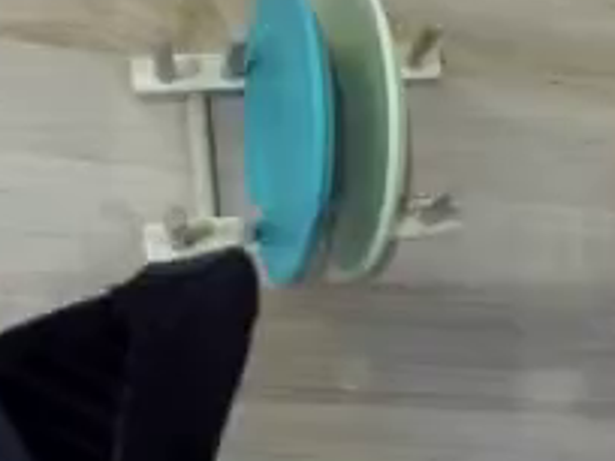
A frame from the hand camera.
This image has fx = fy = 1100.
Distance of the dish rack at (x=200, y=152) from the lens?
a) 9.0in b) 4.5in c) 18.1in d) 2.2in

c

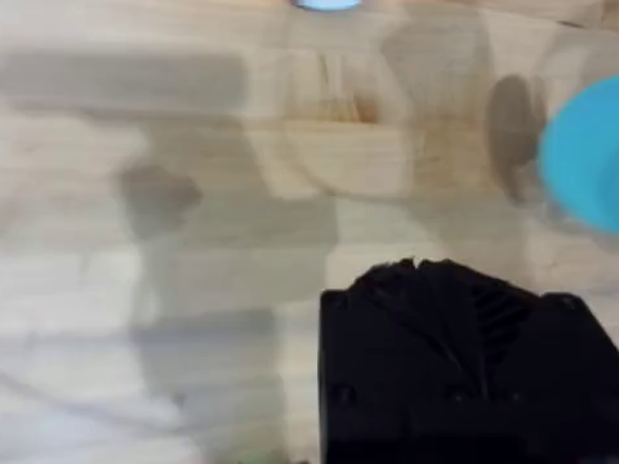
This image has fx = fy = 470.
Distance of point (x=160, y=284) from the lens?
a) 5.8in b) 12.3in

b

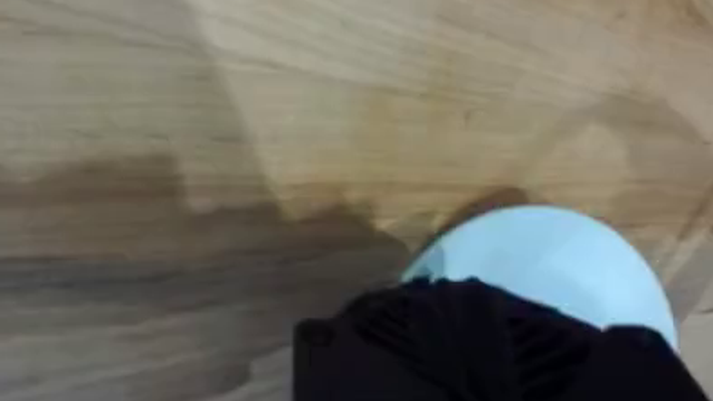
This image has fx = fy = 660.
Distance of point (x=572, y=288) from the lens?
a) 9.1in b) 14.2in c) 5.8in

a

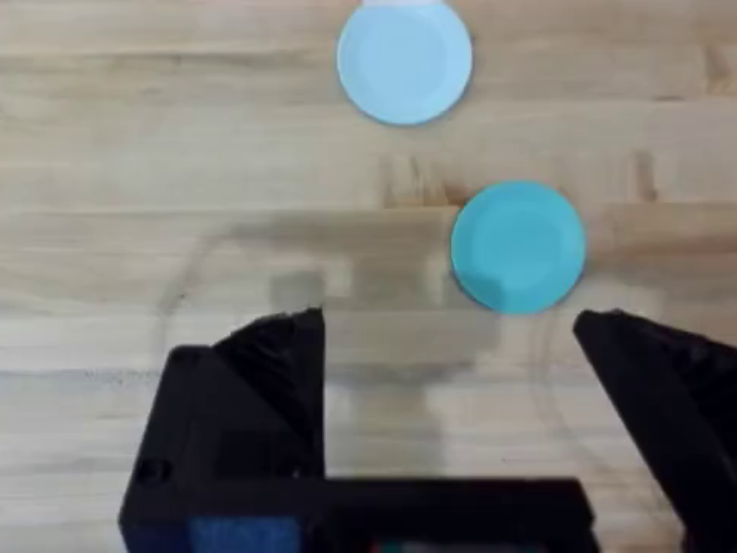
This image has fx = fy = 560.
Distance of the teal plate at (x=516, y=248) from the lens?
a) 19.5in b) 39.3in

a

